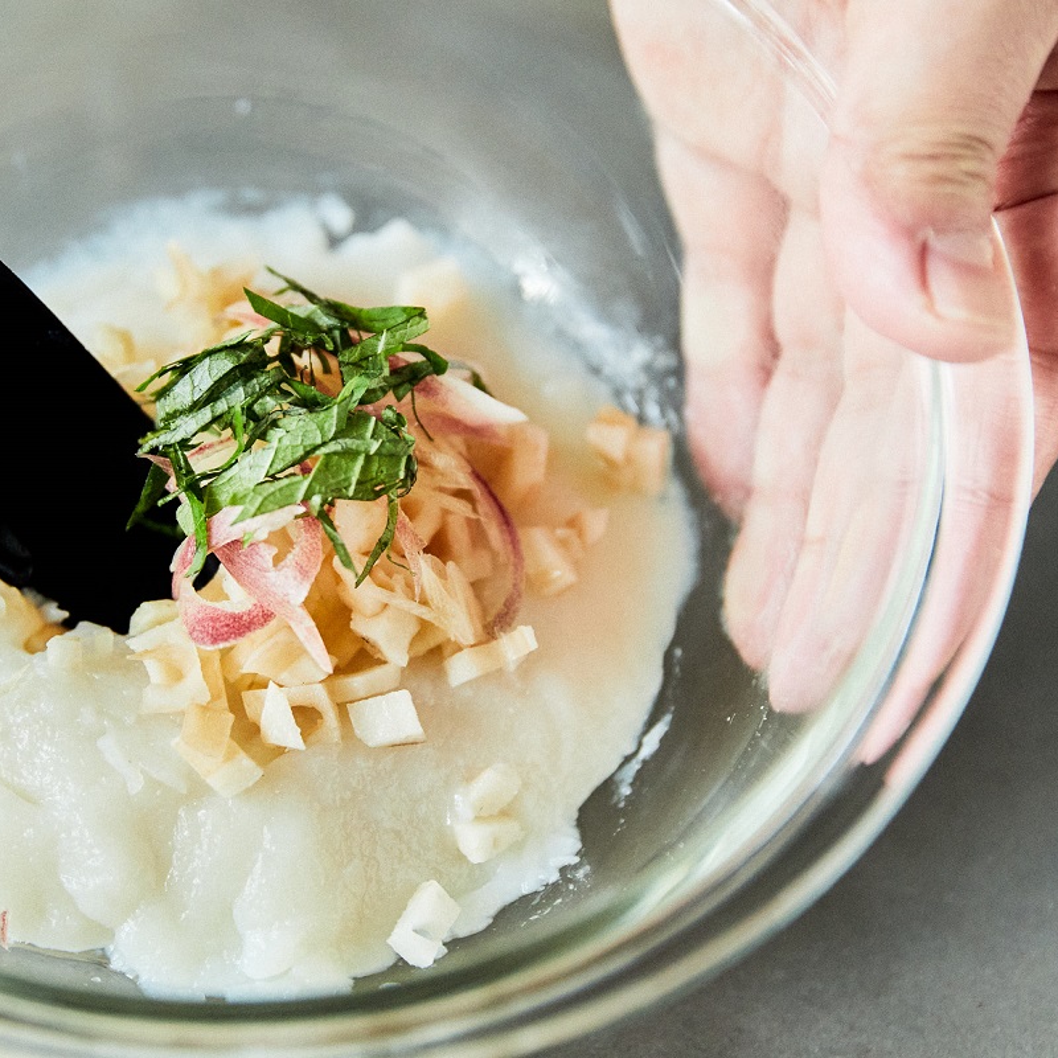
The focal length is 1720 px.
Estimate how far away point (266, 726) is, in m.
0.273
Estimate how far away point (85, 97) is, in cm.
33.7
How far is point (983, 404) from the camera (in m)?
0.266
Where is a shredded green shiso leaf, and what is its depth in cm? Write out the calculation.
Position in the image: (291, 418)
Endpoints: (130, 519), (431, 351)
Size in the image = √((431 - 130)² + (519 - 351)²) = 345 px
True size ≈ 5.5 cm
Depth = focal length × true size / size in the image = 1720 × 5.5 / 345 = 27.4 cm
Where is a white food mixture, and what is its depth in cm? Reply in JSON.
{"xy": [258, 726], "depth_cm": 28.1}
